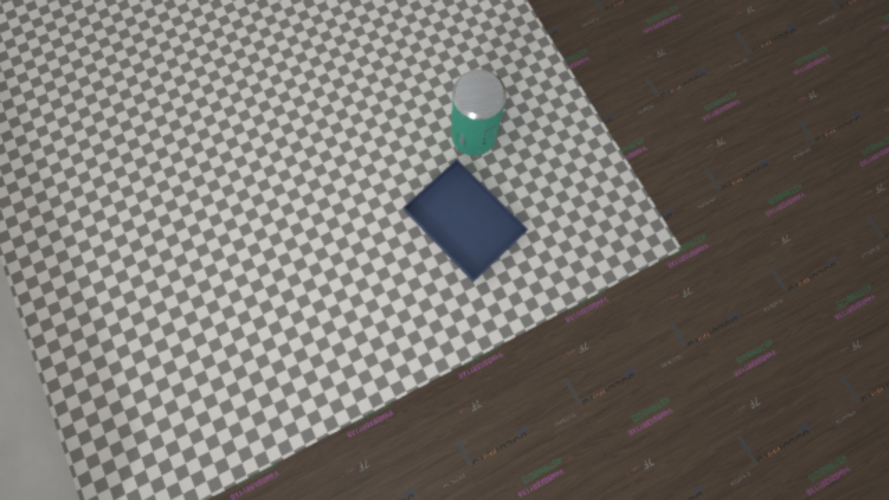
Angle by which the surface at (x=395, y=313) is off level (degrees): 0
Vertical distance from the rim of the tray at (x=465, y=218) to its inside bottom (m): 0.017
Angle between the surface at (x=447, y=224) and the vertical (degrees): 90
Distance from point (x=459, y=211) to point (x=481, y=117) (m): 0.147
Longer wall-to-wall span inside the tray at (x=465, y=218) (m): 0.138
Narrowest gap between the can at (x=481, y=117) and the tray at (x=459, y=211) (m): 0.017
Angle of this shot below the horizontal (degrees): 79
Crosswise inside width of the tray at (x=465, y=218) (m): 0.100
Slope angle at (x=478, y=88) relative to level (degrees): 0
